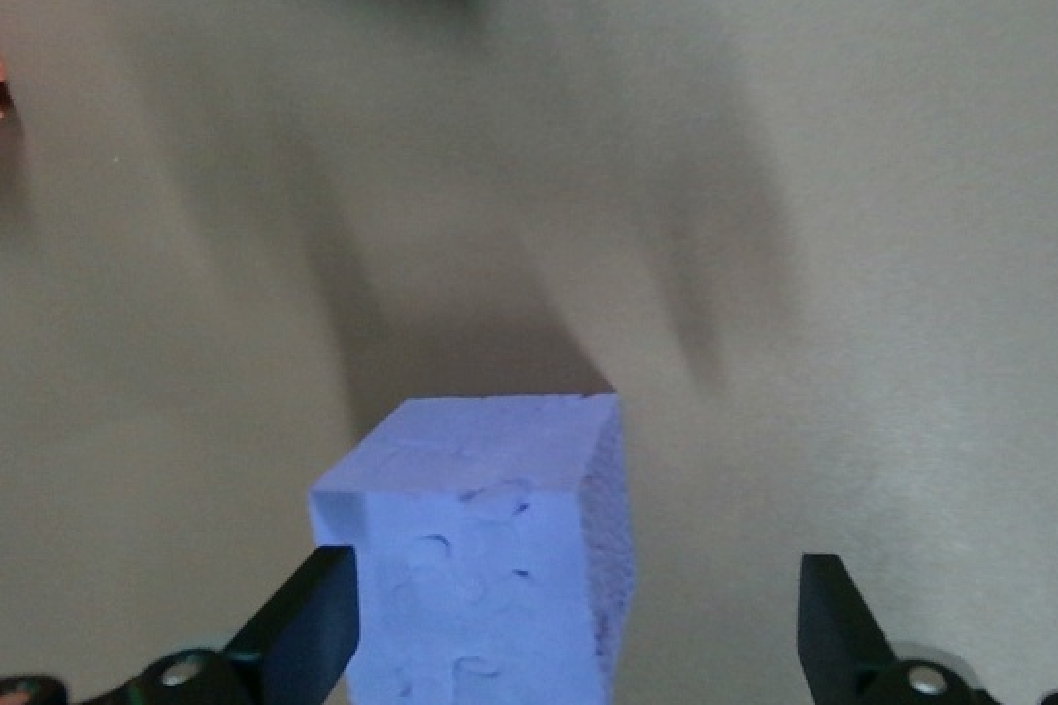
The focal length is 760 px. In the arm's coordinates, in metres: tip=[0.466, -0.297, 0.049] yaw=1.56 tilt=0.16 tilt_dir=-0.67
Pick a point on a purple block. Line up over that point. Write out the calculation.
Purple block: at (488, 558)
Where the gripper would land: (580, 592)
Error right in the picture: about -0.019 m
Error up in the picture: about 0.008 m
Picture right, in the arm's axes = (cos(yaw), sin(yaw)) = (cos(1.56), sin(1.56)) = (0.011, 1.000)
Picture up, in the arm's axes = (-sin(yaw), cos(yaw)) = (-1.000, 0.011)
Move = error right * picture right + error up * picture up = -0.019 * (0.011, 1.000) + 0.008 * (-1.000, 0.011) = (-0.008, -0.019) m
New position = tip + move = (0.466, -0.297) + (-0.008, -0.019) = (0.458, -0.316) m
Distance to move = sqrt((-0.008)^2 + (-0.019)^2) = 0.021 m
Lined up already (within 0.02 m)? 0.021 >= 0.02, so no
